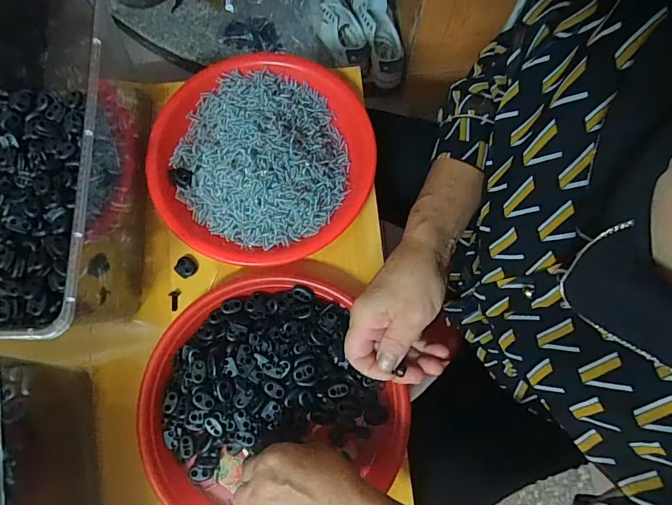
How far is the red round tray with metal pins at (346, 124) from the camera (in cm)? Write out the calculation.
Opposite edges: (145, 160), (376, 160)
Actual size ≈ 23.1 cm
Size in pixels = 376 − 145 = 231 px
Focal length ≈ 430 px
Distance = focal length × actual size ÷ size in pixels = 430 × 23.1 ÷ 231 = 43.0 cm
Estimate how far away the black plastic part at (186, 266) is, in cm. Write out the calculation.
Opposite edges: (195, 257), (178, 275)
Actual size ≈ 2.4 cm
Size in pixels = √((195 − 178)² + (275 − 257)²) = 25 px
Distance = focal length × actual size ÷ size in pixels = 430 × 2.4 ÷ 25 = 41.3 cm
